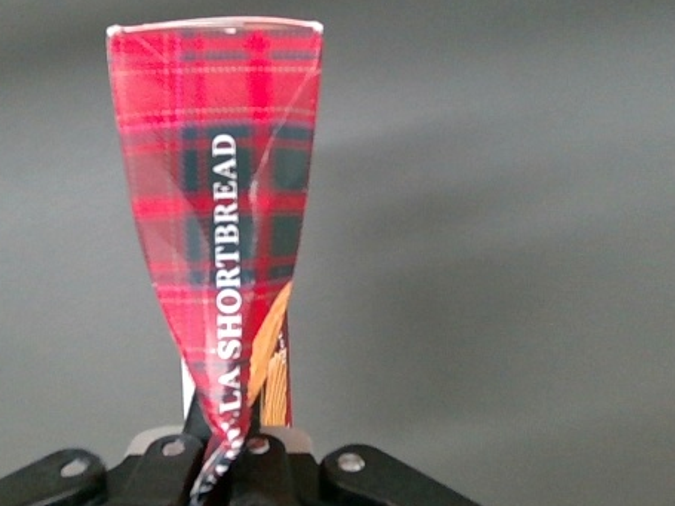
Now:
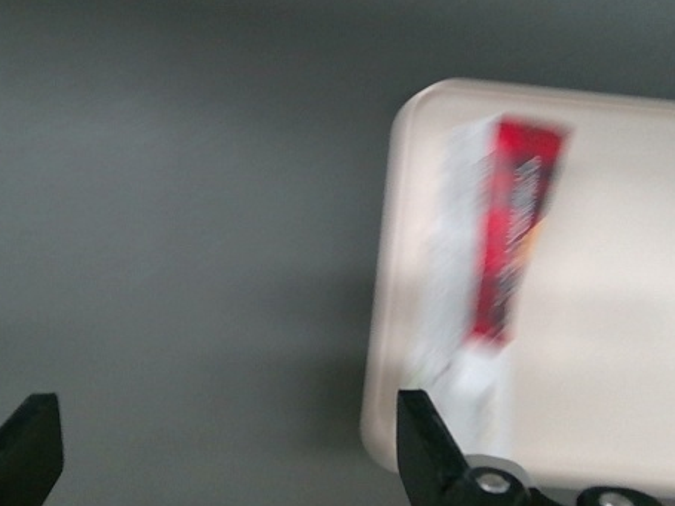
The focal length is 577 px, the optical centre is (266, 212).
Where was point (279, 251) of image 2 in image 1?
[647, 124]
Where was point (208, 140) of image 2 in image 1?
[557, 49]
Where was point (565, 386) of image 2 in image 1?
out of view
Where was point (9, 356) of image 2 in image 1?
[437, 290]
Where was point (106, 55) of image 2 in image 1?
[445, 6]
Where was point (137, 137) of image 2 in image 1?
[493, 68]
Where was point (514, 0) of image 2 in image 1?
out of view
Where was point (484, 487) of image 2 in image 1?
on the gripper
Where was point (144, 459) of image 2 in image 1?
[576, 338]
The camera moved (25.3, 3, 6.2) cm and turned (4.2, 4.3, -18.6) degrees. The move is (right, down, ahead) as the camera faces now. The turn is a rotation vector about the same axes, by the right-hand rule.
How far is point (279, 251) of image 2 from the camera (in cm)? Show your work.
In image 1: (647, 124)
Lens distortion: small
Without the rotation = (647, 124) rotated by (-4.2, -4.3, 18.6) degrees = (589, 282)
Shift in x = 589 − 279 = 310 px
Pixels from centre = 589 − 266 = 323 px
Depth = (focal length × move right − pixels from centre × move ahead) ÷ shift = (577 × 25.3 − 323 × 6.2) ÷ 310 = (14598.1 − 2002.6) ÷ 310 = 12595.5 ÷ 310 = 40.6 cm
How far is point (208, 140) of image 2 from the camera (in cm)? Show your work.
In image 1: (557, 49)
Lens distortion: small
Without the rotation = (557, 49) rotated by (-4.2, -4.3, 18.6) degrees = (530, 187)
Shift in x = 530 − 208 = 322 px
Pixels from centre = 530 − 266 = 264 px
Depth = (focal length × move right − pixels from centre × move ahead) ÷ shift = (577 × 25.3 − 264 × 6.2) ÷ 322 = (14598.1 − 1636.8) ÷ 322 = 12961.3 ÷ 322 = 40.3 cm
